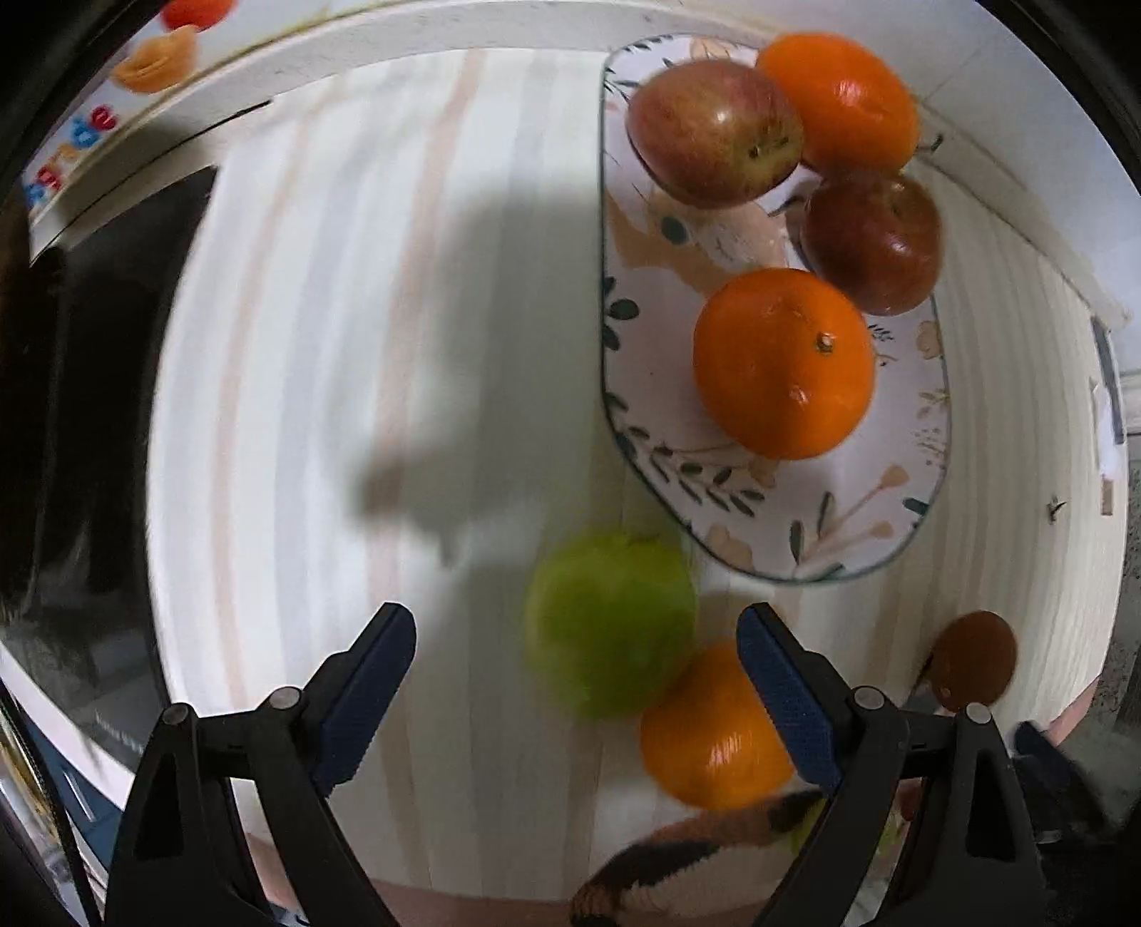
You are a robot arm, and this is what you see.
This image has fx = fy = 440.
Q1. Where should a highlight box go to cover the patterned tray seen at (833, 516), left or right?
A1. right

Q2. Which side should I shove the patterned tray seen at (833, 516) from, left or right, so it slides out of the frame across the more distant side edge?
A2. right

